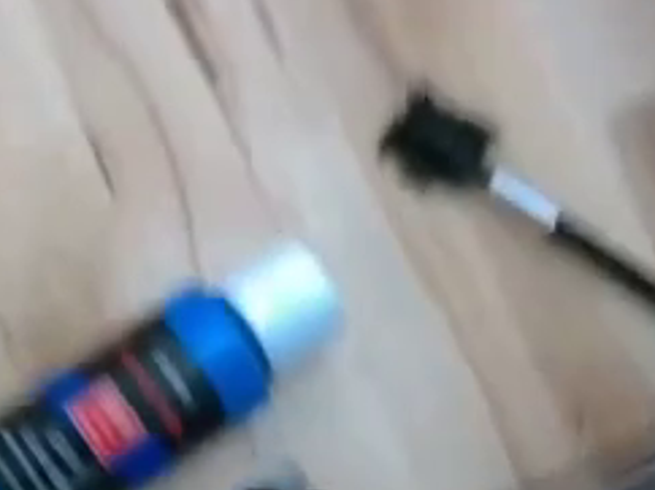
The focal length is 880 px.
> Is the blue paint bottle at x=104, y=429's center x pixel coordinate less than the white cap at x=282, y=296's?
yes
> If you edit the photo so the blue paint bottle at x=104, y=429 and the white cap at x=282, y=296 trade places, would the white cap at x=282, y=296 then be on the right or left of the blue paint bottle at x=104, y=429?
left
